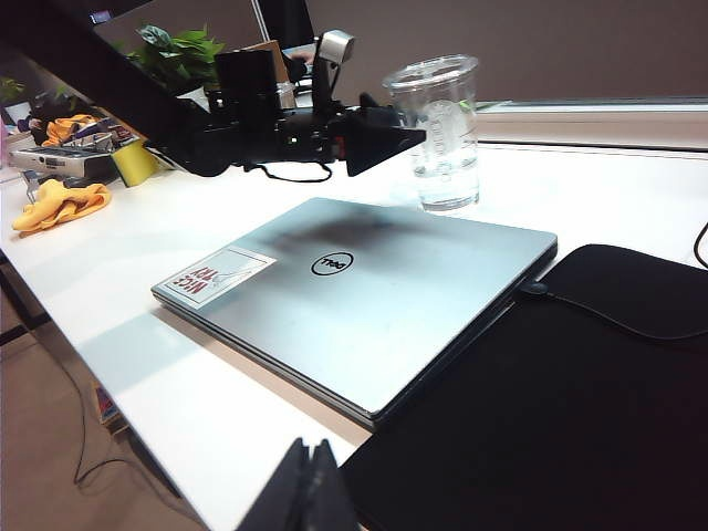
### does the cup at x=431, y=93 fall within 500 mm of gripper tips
Yes

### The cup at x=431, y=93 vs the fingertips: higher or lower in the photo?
Higher

